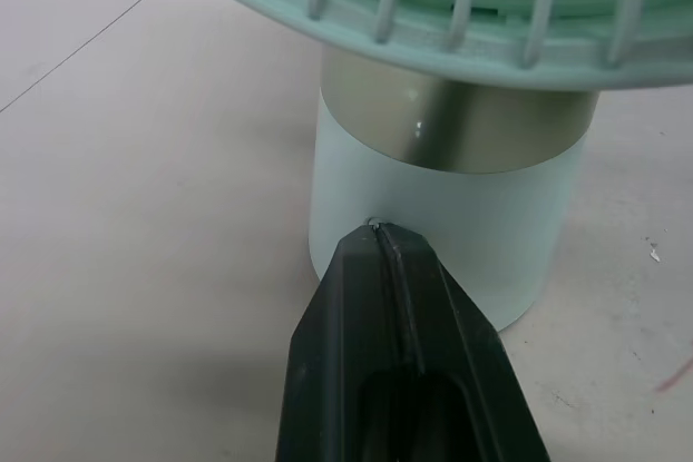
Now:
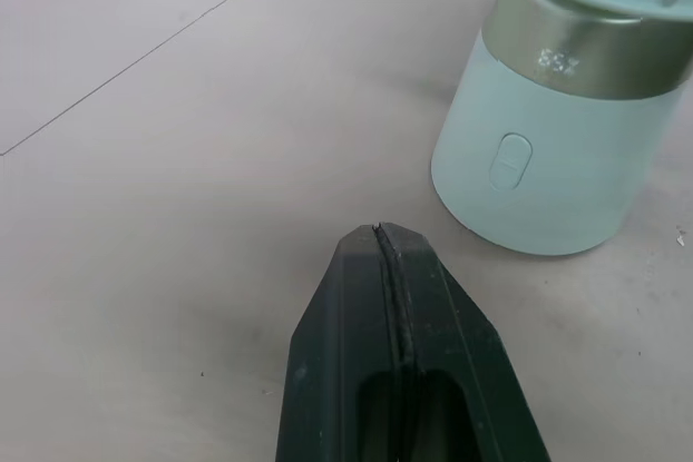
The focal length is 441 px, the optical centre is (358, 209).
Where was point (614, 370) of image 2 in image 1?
[639, 455]
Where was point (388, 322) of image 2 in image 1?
on the gripper
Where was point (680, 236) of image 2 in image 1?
[653, 254]
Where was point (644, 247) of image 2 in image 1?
[622, 276]
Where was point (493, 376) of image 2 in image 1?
on the gripper
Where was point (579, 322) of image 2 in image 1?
[580, 395]
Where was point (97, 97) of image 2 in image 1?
out of view
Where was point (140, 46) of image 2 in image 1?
out of view
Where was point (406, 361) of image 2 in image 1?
on the gripper
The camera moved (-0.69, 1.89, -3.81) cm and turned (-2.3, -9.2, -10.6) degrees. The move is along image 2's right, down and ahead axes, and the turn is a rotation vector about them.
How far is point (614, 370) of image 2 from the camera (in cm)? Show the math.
Match in image 1: (639, 455)
Lens distortion: small
With the camera's turn undone = (639, 455) rotated by (2.3, 9.2, 10.6) degrees = (685, 517)
Disparity in y = 517 − 370 = 147 px
Pixels from centre = 517 − 209 = 308 px
Depth = (focal length × move down − pixels from centre × move ahead) / disparity = (441 × 1.89 − 308 × (-3.81)) / 147 = (833.49 − (-1173.48)) / 147 = 2006.97 / 147 = 13.7 cm
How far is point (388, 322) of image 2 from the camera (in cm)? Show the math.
Match in image 1: it moves with the camera, so can't triangulate
Estimated depth ≈ 6.3 cm
